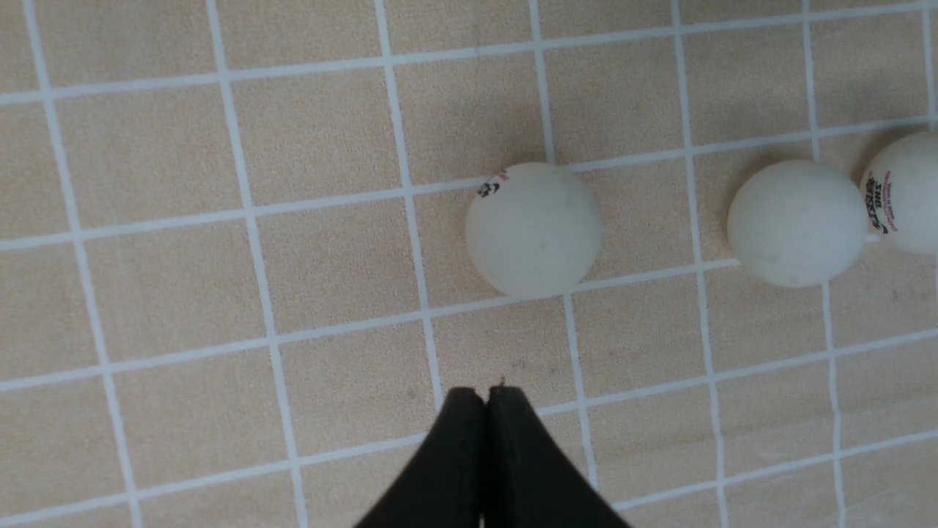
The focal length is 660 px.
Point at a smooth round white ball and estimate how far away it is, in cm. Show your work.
Position in the image: (532, 222)
Edges: (466, 231), (602, 231)
Span in pixels = 602 - 466 = 136 px
Actual span ~ 3.8 cm
Distance from the camera = focal length * actual span / span in pixels = 660 * 3.8 / 136 = 18.4 cm
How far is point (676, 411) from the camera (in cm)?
22.9
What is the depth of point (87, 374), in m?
0.191
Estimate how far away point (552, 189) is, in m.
0.179
